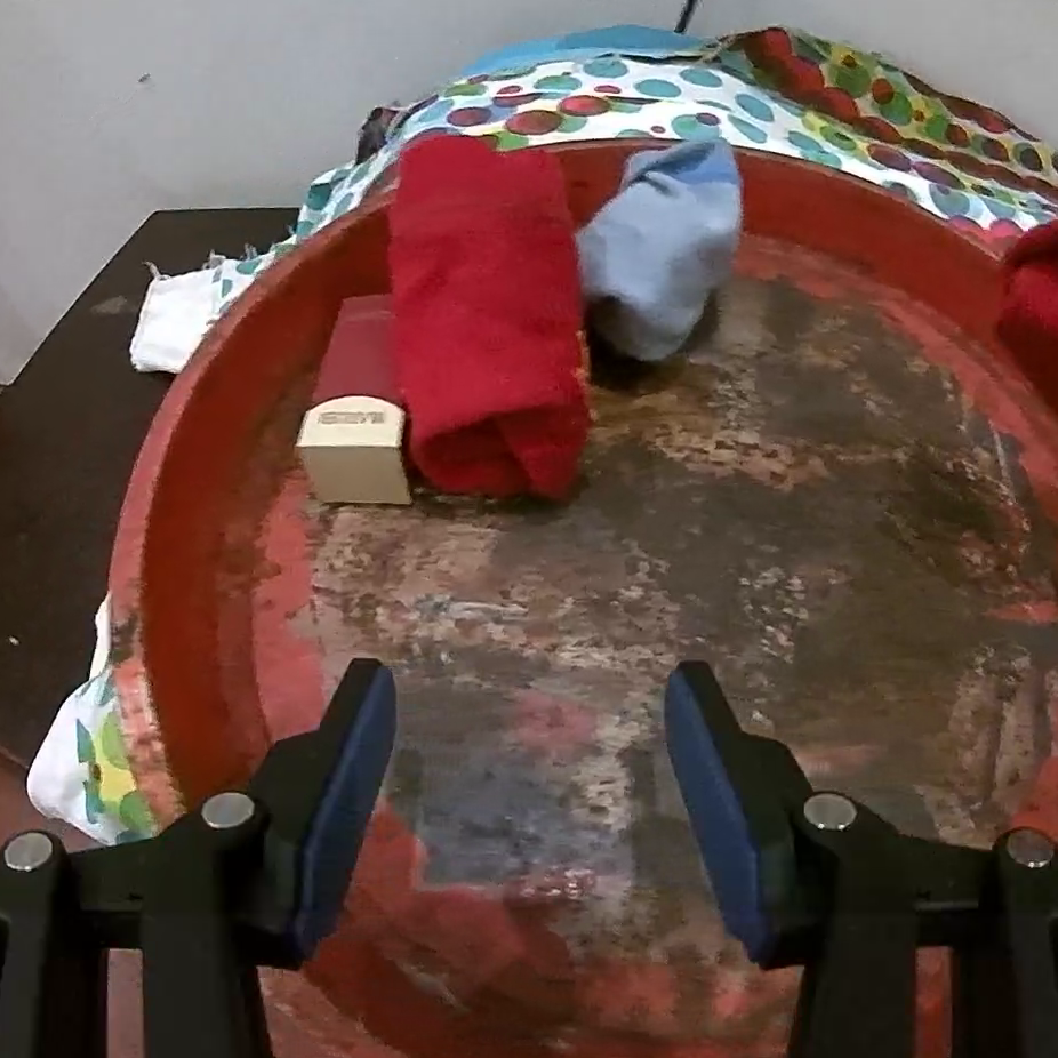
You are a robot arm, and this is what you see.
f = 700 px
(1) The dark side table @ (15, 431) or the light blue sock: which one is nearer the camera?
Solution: the light blue sock
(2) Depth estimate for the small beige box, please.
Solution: 18.2 cm
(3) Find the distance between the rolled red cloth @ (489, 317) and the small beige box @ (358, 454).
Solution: 5.0 cm
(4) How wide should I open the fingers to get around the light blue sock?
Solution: 4.7 cm
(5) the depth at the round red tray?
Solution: 18.6 cm
